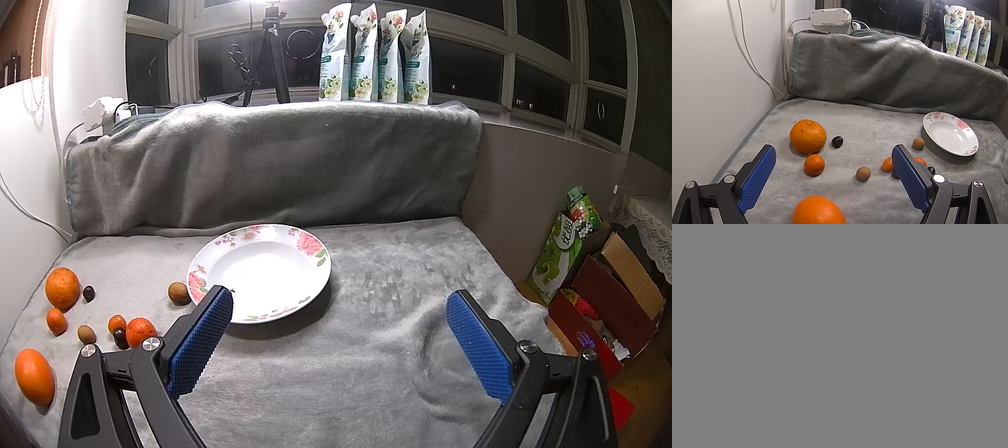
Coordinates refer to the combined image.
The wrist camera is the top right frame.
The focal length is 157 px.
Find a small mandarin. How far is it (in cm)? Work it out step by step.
Location: (814, 163)
Edge pixels: (803, 165), (825, 165)
Span in pixels = 825 - 803 = 22 px
True span ≈ 3.5 cm
Distance = focal length * true span / span in pixels = 157 * 3.5 / 22 = 25.0 cm
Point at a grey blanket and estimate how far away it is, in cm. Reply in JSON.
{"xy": [888, 200], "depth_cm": 20.5}
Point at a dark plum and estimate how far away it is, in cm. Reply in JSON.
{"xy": [837, 142], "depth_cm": 31.4}
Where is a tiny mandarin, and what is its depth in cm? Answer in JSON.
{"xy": [887, 163], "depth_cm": 26.1}
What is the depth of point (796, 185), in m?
0.229
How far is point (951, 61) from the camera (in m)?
0.359
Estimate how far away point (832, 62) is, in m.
0.430
